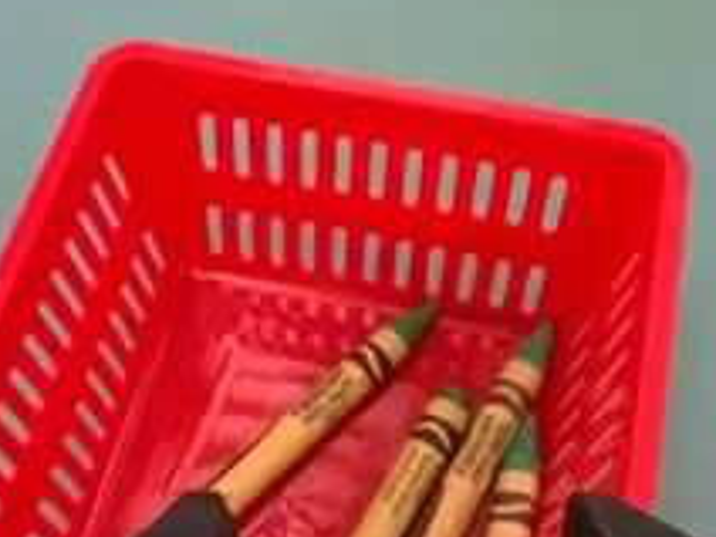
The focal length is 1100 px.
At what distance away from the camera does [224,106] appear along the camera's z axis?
221 mm

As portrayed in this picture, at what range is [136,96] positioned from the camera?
0.720 feet

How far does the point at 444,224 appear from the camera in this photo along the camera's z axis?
231 mm

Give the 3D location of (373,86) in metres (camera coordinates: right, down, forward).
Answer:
(0.002, -0.035, 0.216)

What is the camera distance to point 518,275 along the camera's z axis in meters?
0.236

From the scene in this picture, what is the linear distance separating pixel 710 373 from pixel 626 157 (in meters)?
0.066

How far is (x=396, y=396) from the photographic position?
0.241 metres

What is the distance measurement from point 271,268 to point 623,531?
162 mm

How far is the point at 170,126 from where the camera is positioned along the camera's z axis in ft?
0.739

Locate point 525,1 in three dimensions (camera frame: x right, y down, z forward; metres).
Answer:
(0.045, -0.073, 0.311)

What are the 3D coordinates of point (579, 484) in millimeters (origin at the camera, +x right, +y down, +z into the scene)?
(41, 40, 203)

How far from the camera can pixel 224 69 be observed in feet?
0.711

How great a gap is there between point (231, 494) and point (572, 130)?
98 mm

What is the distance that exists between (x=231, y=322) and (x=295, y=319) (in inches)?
0.58

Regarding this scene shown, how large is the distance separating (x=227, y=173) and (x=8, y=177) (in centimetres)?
7.6

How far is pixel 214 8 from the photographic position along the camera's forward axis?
0.309 meters

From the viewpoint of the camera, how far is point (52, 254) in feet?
0.652
